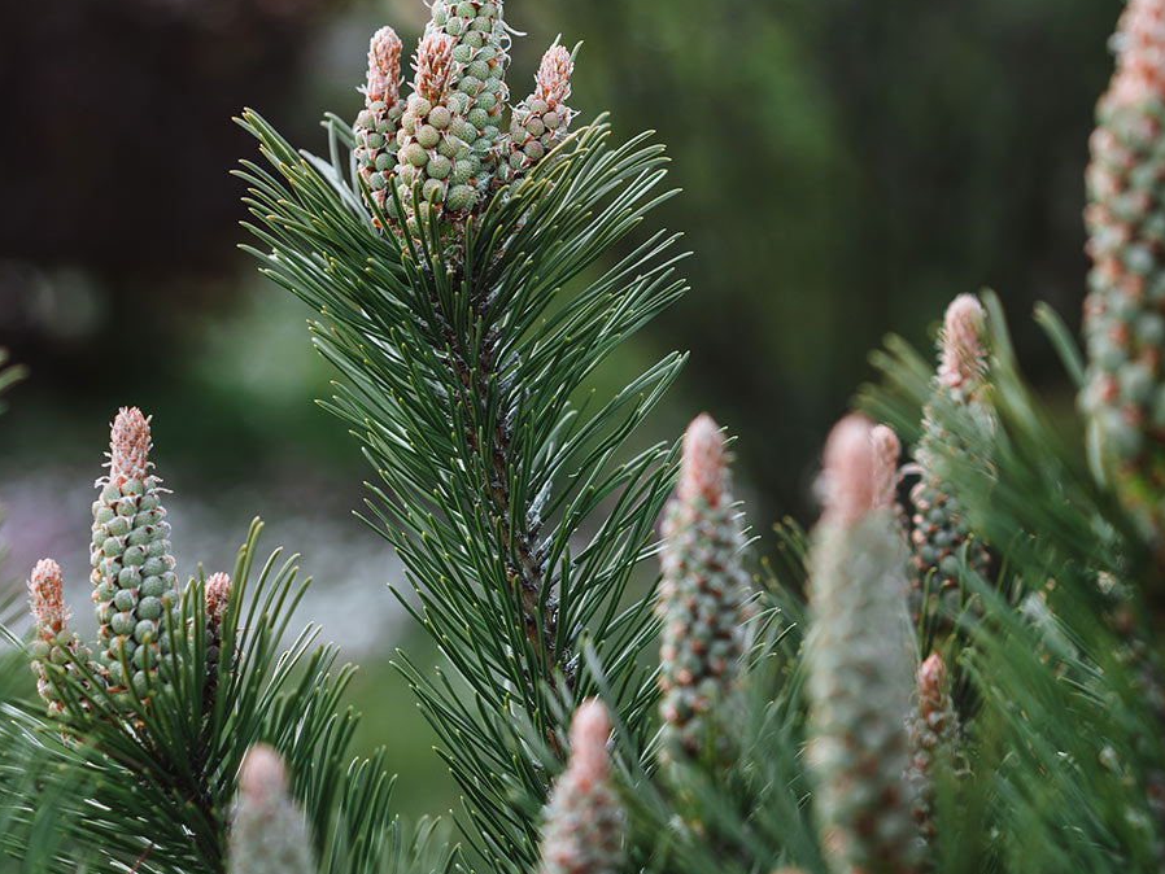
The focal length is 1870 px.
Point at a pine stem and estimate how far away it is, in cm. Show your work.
Position in the image: (509, 534)
Endpoints: (481, 309), (555, 748)
Span in the image = sqrt((555 - 481)^2 + (748 - 309)^2) = 445 px
Actual span ≈ 7.3 cm
Depth = focal length * actual span / span in the image = 1870 * 7.3 / 445 = 30.7 cm
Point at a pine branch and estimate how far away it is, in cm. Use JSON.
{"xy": [498, 438], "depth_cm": 30.7}
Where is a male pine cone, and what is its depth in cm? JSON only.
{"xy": [862, 690], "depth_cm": 21.2}
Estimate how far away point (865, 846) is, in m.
0.216
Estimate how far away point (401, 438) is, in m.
0.312
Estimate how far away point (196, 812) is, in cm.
27.8
